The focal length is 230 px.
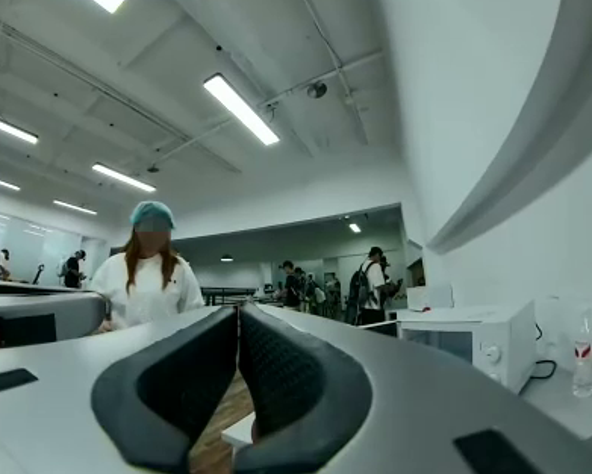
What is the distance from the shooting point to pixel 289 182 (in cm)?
378.6

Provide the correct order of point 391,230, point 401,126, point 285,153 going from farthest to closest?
1. point 391,230
2. point 285,153
3. point 401,126

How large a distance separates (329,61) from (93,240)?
676.8 cm

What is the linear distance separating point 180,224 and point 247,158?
2215 mm

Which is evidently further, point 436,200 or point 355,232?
point 355,232

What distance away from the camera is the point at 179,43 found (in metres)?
1.545

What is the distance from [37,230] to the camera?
3.524 meters

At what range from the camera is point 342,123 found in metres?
2.981

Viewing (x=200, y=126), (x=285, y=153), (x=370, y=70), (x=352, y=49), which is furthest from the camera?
(x=285, y=153)

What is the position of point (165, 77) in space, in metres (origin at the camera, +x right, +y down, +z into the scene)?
(-1.438, -1.807, 1.925)

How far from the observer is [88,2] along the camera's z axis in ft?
2.634

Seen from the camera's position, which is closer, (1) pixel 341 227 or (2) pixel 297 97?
(2) pixel 297 97

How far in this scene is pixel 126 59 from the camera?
5.057ft

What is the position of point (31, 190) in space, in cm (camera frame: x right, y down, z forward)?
(-668.7, -84.9, 336.2)

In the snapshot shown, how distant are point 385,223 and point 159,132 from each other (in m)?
5.184

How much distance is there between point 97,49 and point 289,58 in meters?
2.129

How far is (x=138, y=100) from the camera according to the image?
7.007 ft

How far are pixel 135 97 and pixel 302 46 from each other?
2.165m

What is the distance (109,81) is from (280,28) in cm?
212.5

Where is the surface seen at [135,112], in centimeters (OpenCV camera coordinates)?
(-210.9, -162.3, 226.1)

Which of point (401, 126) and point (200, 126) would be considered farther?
point (200, 126)

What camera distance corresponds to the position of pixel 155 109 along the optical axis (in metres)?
2.361

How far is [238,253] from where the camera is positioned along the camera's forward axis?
5974 millimetres
